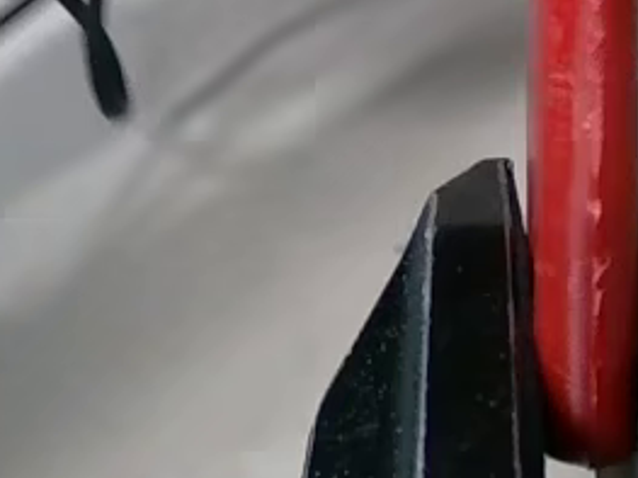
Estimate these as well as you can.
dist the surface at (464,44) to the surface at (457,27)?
From the surface at (464,44) to the surface at (457,27) it is 0.8 centimetres.
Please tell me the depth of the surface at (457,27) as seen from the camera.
The surface at (457,27) has a depth from the camera of 24.5 centimetres.
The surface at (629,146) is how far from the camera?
The camera is separated from the surface at (629,146) by 6.2 centimetres.
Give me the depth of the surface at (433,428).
From where the picture was taken, the surface at (433,428) is about 6.3 centimetres away.
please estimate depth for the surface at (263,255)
Along the camera's viewing axis, the surface at (263,255) is 22.4 centimetres out.
